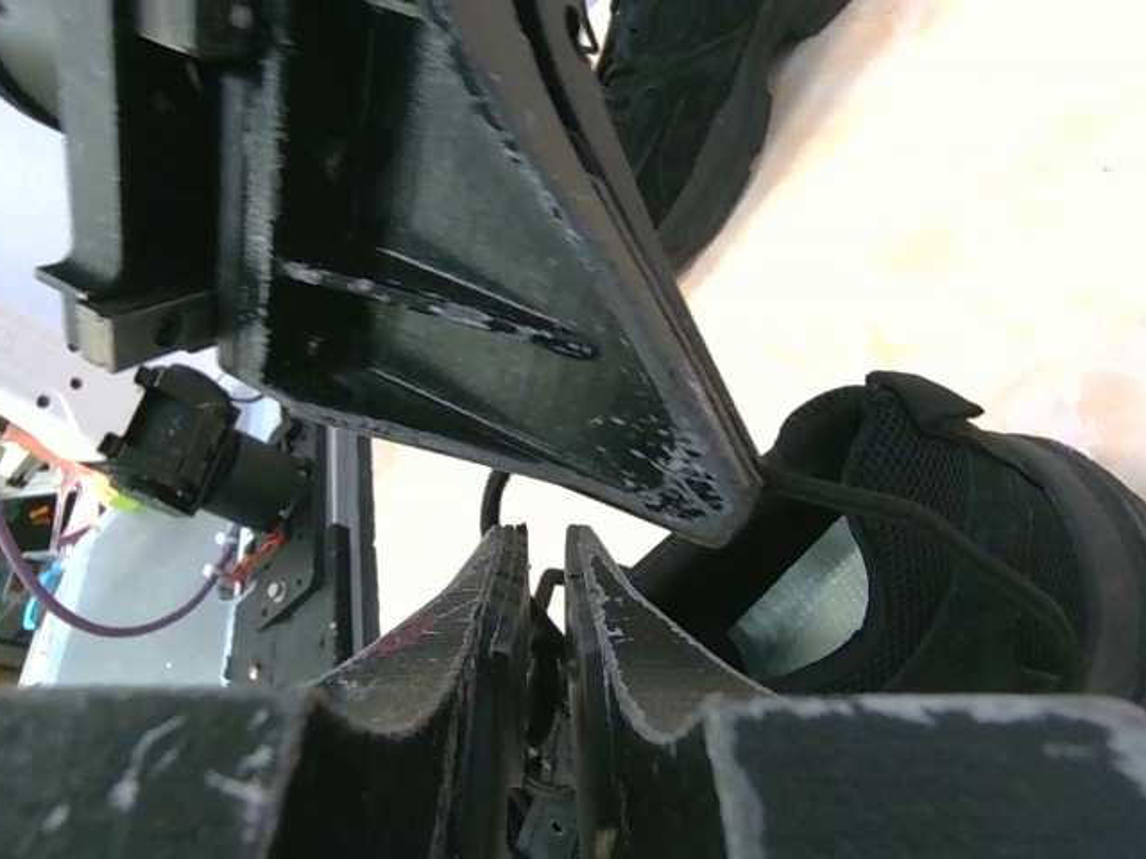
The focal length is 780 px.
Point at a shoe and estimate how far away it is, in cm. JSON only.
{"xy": [692, 49], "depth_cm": 36.7}
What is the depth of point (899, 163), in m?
0.331
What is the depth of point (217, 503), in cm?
53.5
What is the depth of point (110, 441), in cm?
46.0
